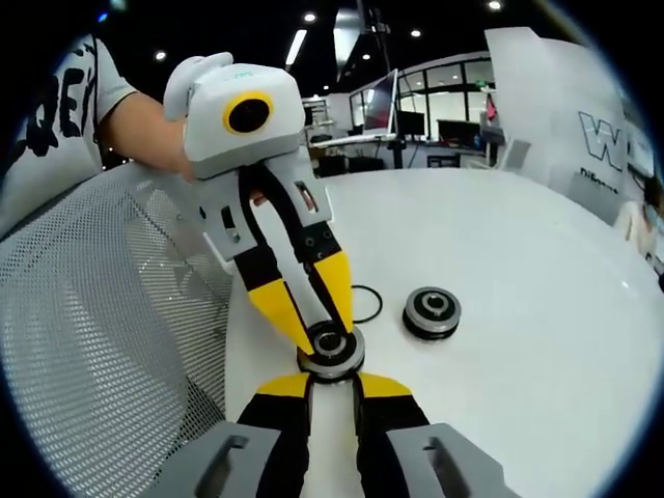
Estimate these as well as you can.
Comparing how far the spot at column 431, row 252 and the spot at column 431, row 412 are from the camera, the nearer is the spot at column 431, row 412.
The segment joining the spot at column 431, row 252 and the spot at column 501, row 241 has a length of 124 mm.
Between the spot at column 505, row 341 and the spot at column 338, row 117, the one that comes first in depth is the spot at column 505, row 341.
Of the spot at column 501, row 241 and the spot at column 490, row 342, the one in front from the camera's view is the spot at column 490, row 342.
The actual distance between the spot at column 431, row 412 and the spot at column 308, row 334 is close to 87 mm.
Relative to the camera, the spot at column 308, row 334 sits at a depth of 123 mm.
